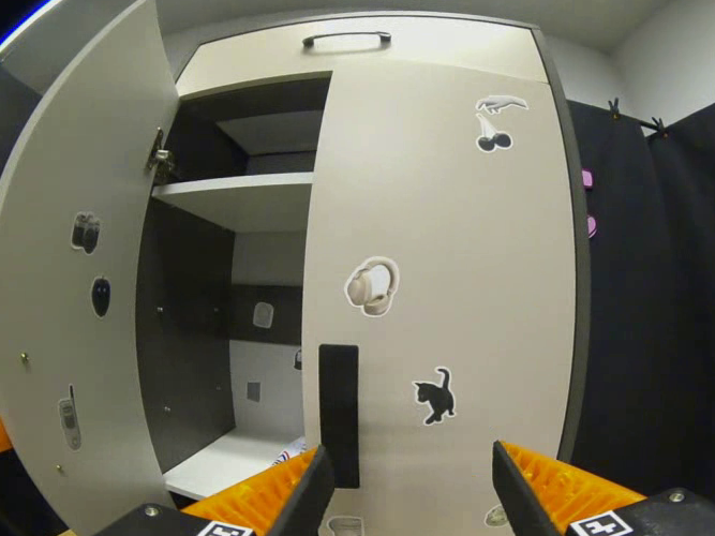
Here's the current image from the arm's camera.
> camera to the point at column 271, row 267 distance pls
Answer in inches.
25.6
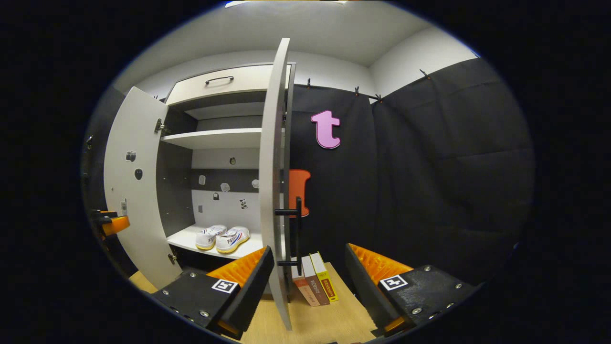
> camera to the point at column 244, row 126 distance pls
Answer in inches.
26.1
